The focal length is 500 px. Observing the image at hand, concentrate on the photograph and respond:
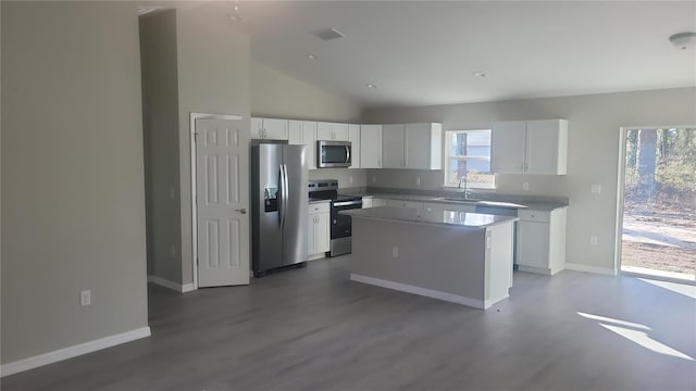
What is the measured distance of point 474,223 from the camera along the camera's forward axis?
5191 mm

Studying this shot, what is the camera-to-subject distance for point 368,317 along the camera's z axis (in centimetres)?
484

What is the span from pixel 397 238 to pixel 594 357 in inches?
97.5

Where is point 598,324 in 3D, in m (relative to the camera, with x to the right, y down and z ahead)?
(2.31, 1.19, 4.65)

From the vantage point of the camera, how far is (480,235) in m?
5.16

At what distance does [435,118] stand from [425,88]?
1.06m

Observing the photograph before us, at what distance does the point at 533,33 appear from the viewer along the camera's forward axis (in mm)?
4684

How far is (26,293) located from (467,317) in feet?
12.1

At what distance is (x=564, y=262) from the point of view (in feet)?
22.5

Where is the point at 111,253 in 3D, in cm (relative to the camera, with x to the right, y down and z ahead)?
(-190, 47, 405)

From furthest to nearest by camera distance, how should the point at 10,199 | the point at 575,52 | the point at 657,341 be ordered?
the point at 575,52 > the point at 657,341 > the point at 10,199

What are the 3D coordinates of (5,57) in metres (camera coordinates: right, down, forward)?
(-2.34, -0.95, 3.46)

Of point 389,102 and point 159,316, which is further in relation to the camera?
point 389,102

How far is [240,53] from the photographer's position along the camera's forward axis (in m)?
6.01

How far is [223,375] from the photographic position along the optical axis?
3.55m

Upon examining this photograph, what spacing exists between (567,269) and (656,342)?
266 cm

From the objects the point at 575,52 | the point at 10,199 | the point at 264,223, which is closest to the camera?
the point at 10,199

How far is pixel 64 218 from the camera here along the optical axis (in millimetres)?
3777

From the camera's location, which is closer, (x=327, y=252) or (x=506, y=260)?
(x=506, y=260)

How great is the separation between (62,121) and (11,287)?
1241 millimetres

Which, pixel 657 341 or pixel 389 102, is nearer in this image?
pixel 657 341

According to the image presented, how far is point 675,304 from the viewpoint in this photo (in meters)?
5.23

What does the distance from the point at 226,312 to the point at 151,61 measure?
3.03 metres
